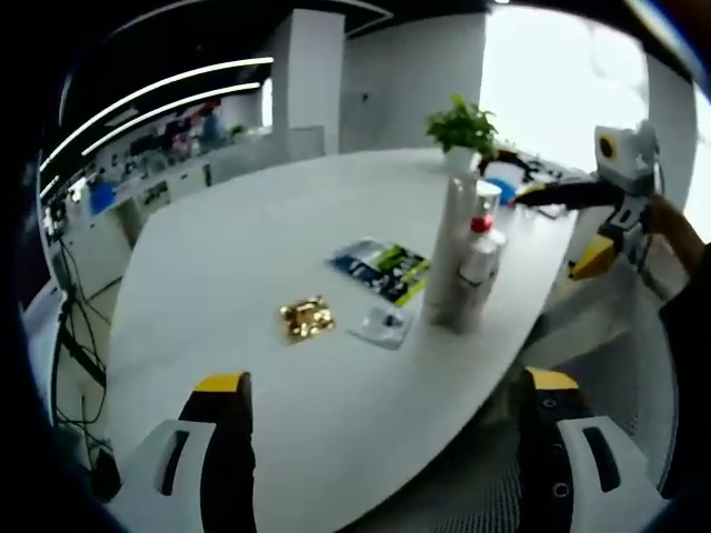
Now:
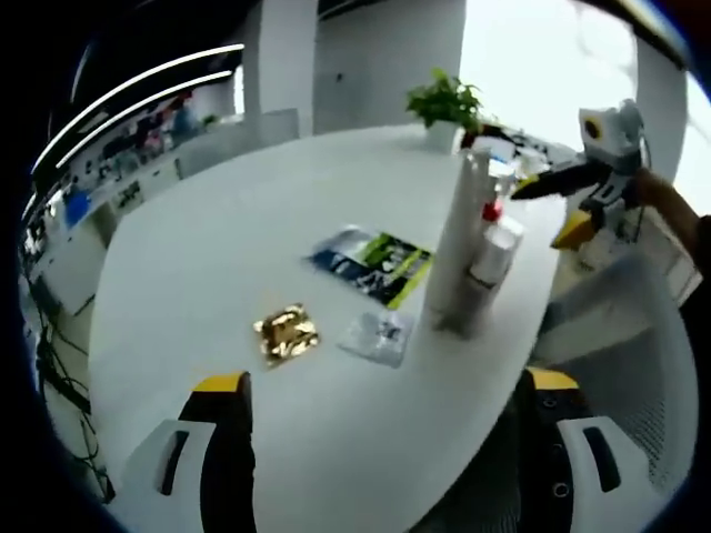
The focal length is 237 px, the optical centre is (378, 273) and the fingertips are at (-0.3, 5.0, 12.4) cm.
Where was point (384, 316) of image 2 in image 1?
[391, 311]
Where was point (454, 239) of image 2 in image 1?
[446, 246]
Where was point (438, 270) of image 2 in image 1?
[433, 271]
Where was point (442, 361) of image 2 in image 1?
[438, 350]
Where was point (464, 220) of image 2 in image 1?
[453, 230]
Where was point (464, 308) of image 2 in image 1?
[456, 303]
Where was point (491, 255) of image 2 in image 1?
[476, 259]
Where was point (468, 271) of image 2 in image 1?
[458, 272]
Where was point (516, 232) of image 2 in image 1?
[499, 241]
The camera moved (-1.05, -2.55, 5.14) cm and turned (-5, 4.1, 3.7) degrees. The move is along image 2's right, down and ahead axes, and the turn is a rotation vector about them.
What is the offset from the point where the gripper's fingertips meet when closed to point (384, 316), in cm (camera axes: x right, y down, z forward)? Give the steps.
Same point in image 1: (391, 311)
Lens distortion: small
Without the rotation = (391, 311) rotated by (5, -4.1, -3.7) degrees = (376, 290)
Shift in y = 290 - 316 = -26 px
Pixels from centre = 290 - 273 = 17 px
Depth = (focal length · move down - pixels from centre · move ahead) / shift = (237 · (-2.55) - 17 · 5.14) / (-26) = (-604.35 - 87.38) / (-26) = -691.73 / (-26) = 26.6 cm
Right of the camera = (x - centre x) · depth / focal length = (384 - 378) · 26.6 / 237 = 0.7 cm
Down from the camera = (y - centre y) · depth / focal length = (316 - 273) · 26.6 / 237 = 4.8 cm
Offset = (right, down, depth) - fingertips = (0.7, 4.8, 26.6) - (-0.3, 5.0, 12.4) = (1.0, -0.2, 14.2) cm
Between the fingers? no
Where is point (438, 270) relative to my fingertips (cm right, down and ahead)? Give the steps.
Same point in image 1: (433, 271)
Lens distortion: small
Without the rotation = (433, 271) rotated by (5, -4.1, -3.7) degrees = (415, 247)
Shift in x = 415 - 438 = -23 px
Pixels from centre = 415 - 378 = 37 px
Depth = (focal length · move right - pixels from centre · move ahead) / shift = (237 · (-1.05) - 37 · 5.14) / (-23) = (-248.85 - 190.18) / (-23) = -439.03 / (-23) = 19.1 cm
Right of the camera = (x - centre x) · depth / focal length = (438 - 378) · 19.1 / 237 = 4.8 cm
Down from the camera = (y - centre y) · depth / focal length = (270 - 273) · 19.1 / 237 = -0.2 cm
Offset = (right, down, depth) - fingertips = (4.8, -0.2, 19.1) - (-0.3, 5.0, 12.4) = (5.1, -5.2, 6.7) cm
Between the fingers? no
